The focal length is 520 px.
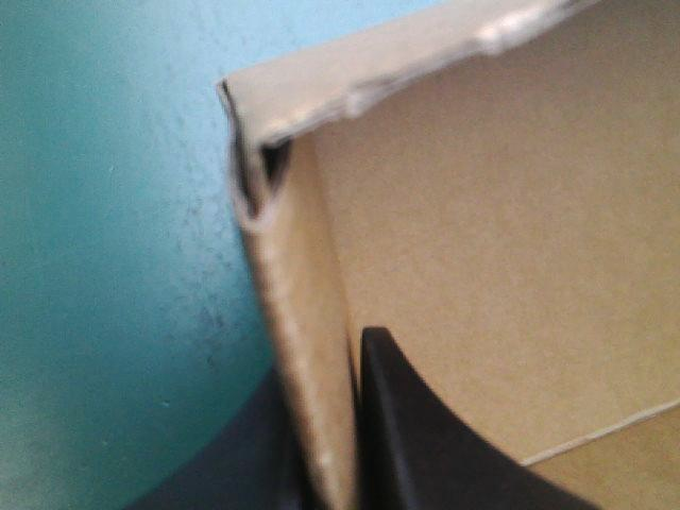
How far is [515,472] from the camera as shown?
6.5 centimetres

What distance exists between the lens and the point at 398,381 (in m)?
0.090

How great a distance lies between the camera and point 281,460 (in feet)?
0.225

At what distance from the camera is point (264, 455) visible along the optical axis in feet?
0.232

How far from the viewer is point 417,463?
0.220 ft

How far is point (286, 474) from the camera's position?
6.5 cm

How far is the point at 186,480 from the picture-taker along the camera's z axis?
6.5cm

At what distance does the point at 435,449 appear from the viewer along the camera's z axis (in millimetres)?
71

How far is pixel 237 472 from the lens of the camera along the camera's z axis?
66mm
